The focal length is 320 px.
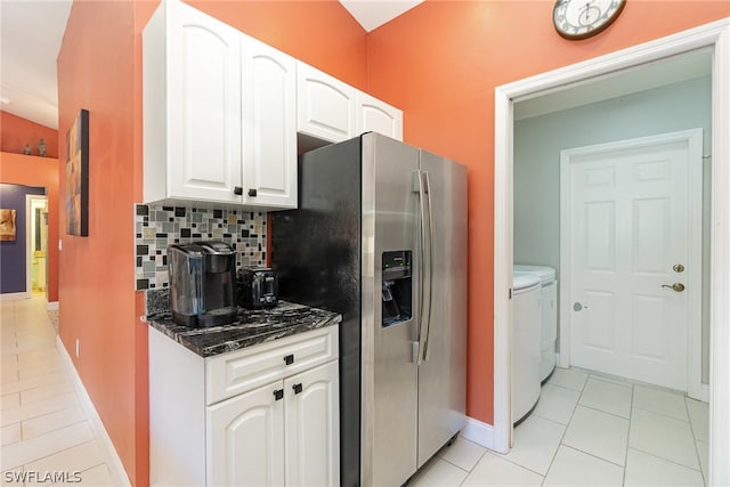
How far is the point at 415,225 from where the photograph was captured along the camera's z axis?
1.66 meters

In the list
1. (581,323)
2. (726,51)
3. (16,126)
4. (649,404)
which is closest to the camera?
(726,51)

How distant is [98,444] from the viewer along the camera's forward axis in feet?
6.52

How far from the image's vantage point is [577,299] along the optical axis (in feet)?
10.7

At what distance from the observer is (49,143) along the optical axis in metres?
5.79

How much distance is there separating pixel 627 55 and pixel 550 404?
7.86ft

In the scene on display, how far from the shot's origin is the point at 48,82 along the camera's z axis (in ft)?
13.5

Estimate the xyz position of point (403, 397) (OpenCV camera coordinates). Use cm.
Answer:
(19, 76, 160)

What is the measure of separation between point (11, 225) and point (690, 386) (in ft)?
32.4

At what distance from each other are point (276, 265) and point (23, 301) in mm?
7177

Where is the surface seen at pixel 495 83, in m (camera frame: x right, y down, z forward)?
(0.82, -1.00, 2.03)

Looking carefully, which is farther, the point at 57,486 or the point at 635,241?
the point at 635,241

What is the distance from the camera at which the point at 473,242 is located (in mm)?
2113

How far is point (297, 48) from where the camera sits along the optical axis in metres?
2.16

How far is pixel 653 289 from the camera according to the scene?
2.87 metres

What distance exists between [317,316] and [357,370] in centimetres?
31

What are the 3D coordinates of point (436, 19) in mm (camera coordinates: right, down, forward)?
(509, -1597, 2307)

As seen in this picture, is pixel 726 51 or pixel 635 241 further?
pixel 635 241

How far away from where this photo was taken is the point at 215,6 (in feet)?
5.66

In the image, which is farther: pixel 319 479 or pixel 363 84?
pixel 363 84

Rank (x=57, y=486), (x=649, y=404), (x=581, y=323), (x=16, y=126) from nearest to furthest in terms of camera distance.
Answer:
(x=57, y=486) < (x=649, y=404) < (x=581, y=323) < (x=16, y=126)

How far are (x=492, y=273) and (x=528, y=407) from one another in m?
1.12

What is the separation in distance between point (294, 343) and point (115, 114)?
1.56 m
